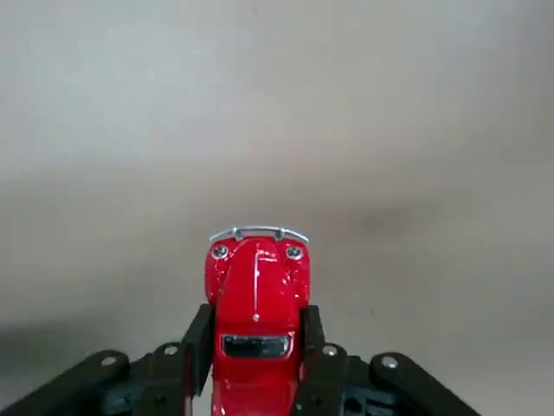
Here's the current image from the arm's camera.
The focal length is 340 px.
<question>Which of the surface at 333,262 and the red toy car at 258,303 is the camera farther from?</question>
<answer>surface at 333,262</answer>
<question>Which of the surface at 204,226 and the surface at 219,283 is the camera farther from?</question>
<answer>surface at 204,226</answer>
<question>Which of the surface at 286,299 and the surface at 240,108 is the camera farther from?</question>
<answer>surface at 240,108</answer>
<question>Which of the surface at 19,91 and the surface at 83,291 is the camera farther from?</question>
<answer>surface at 83,291</answer>
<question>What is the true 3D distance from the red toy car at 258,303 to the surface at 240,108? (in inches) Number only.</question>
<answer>8.0</answer>
